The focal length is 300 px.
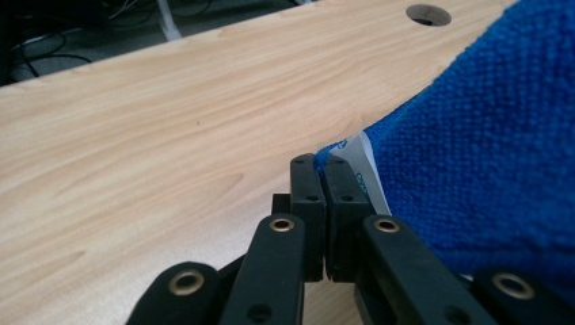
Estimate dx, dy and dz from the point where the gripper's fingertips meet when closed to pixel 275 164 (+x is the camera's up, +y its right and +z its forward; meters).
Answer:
(0.006, -0.018, 0.087)

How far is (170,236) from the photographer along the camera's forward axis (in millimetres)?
169

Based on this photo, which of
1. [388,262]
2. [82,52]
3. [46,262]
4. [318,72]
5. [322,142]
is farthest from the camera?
[82,52]

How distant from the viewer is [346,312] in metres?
0.148

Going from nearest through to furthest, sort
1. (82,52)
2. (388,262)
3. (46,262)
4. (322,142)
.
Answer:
(388,262), (46,262), (322,142), (82,52)

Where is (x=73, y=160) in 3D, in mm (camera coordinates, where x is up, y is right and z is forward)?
(2, -145, 198)

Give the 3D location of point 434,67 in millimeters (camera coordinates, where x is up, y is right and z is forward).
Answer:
(89, 135, 270)

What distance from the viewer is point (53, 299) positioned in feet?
0.483

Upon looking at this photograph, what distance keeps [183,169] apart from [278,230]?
14.4cm

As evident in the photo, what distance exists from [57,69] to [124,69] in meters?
1.328

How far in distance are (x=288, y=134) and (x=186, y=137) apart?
0.074m

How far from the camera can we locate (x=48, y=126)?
0.215 metres

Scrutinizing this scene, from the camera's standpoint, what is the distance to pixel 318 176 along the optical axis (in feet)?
0.318

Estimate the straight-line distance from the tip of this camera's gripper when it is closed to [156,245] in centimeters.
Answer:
10.6

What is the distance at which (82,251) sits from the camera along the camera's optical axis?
0.532ft

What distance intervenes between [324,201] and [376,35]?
271 mm

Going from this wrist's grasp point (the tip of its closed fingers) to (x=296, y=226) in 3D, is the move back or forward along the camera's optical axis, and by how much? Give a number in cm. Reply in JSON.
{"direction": "back", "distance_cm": 4.3}

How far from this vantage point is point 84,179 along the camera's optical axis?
0.621ft

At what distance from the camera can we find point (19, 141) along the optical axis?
0.207 metres

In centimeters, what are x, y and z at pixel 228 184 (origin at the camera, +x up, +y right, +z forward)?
(-1.4, -3.8, 19.0)

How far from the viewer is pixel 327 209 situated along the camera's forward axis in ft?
0.276

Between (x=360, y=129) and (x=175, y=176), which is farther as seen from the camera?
(x=360, y=129)

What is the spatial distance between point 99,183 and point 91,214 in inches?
0.87

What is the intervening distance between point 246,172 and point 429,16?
292mm

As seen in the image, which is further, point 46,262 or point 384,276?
point 46,262

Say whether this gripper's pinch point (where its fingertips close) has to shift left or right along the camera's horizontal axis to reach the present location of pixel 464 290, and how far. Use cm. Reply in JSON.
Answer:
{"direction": "right", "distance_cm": 2.3}

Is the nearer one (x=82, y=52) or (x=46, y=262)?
(x=46, y=262)
